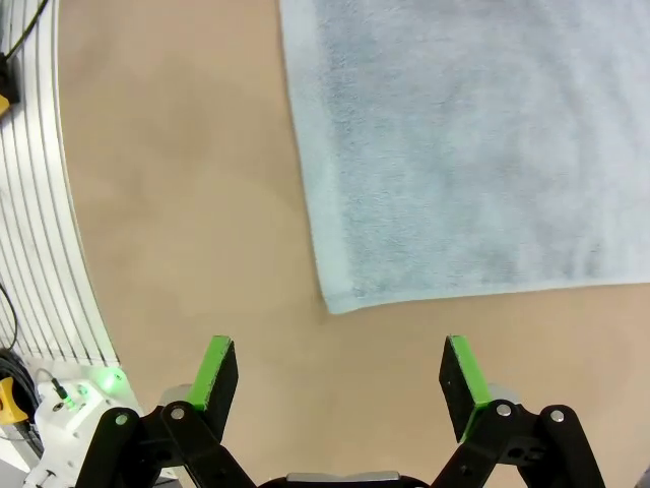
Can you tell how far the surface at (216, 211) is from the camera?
approximately 20.8 centimetres
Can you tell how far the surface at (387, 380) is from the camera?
approximately 24.1 centimetres
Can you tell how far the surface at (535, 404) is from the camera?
approximately 24.5 centimetres
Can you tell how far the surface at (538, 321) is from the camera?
approximately 22.0 centimetres
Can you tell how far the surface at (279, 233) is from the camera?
approximately 21.0 centimetres
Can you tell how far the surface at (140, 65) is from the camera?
approximately 18.0 centimetres
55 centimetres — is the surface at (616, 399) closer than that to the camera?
yes
